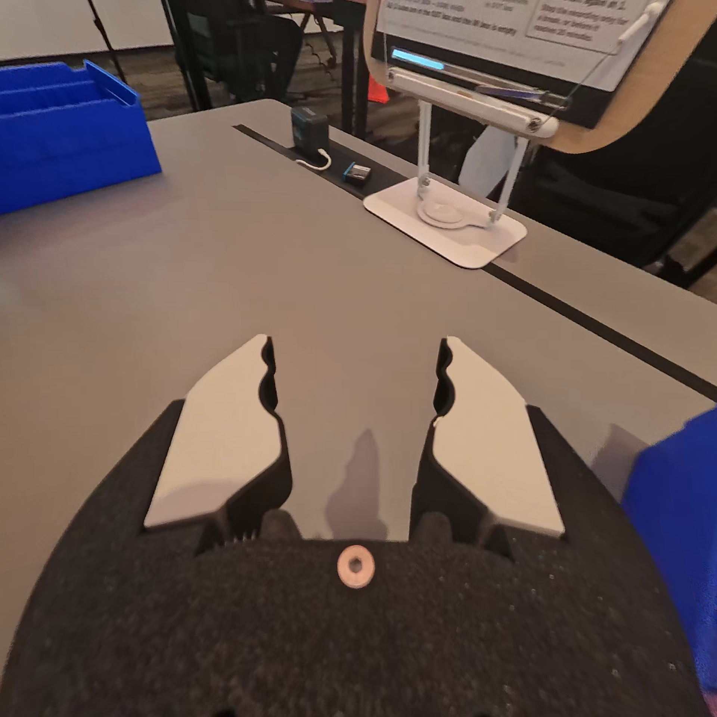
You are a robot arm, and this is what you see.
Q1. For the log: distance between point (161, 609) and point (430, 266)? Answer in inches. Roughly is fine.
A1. Roughly 16 inches in a straight line.

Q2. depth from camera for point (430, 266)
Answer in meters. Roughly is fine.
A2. It's 0.41 meters away.

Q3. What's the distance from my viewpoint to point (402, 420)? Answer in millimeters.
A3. 274 millimeters.

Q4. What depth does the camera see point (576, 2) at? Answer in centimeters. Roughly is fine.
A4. Its depth is about 25 centimeters.

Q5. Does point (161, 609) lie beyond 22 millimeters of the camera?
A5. Yes.

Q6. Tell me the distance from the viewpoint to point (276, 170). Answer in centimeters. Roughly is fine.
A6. 54 centimeters, roughly.

